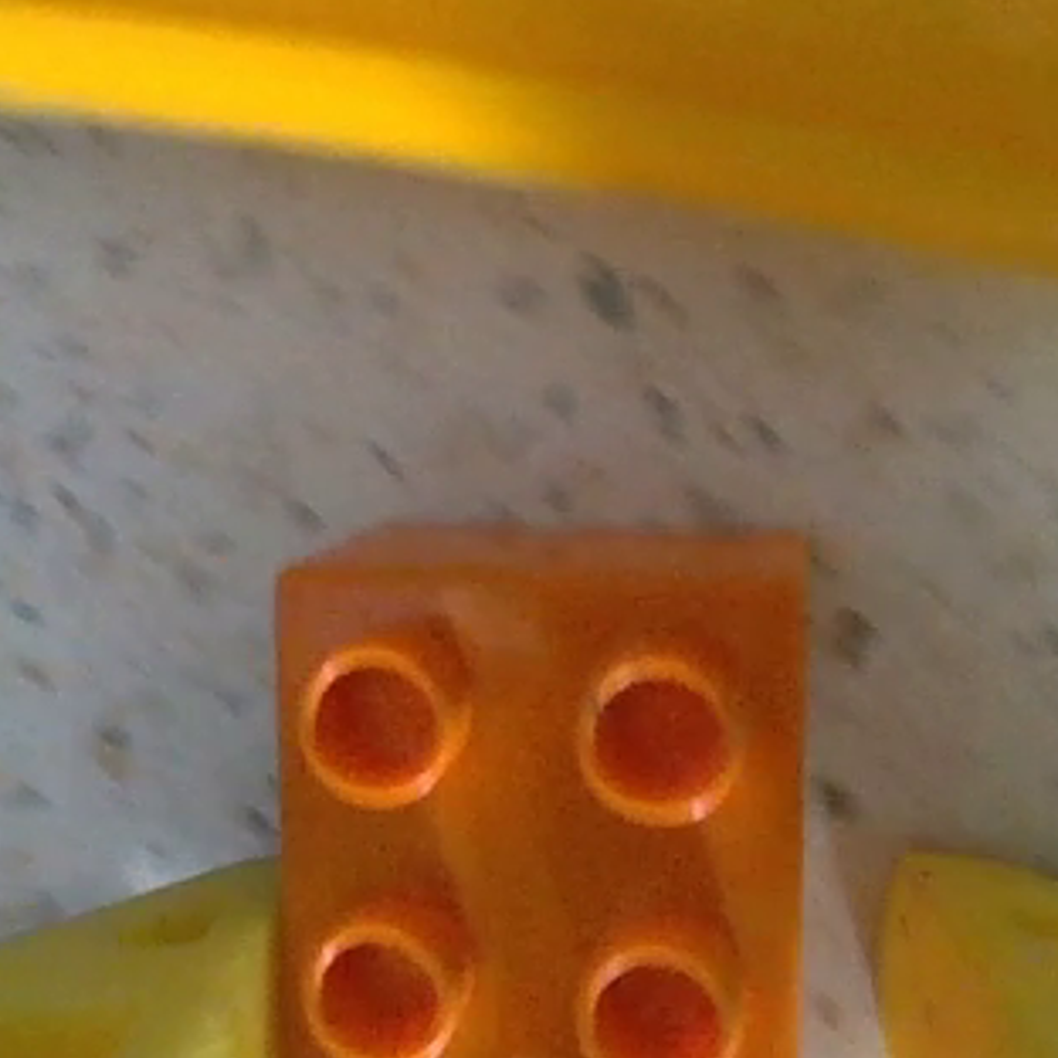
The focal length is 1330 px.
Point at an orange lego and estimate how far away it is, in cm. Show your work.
Pixel: (547, 727)
Opposite edges: (284, 880), (799, 885)
Apparent span = sqrt((799 - 284)^2 + (885 - 880)^2) = 515 px
Physical span: about 3.1 cm
Depth = focal length * physical span / apparent span = 1330 * 3.1 / 515 = 8.0 cm
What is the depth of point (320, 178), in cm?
9.7
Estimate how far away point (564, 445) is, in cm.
9.5
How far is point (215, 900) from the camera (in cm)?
8.2
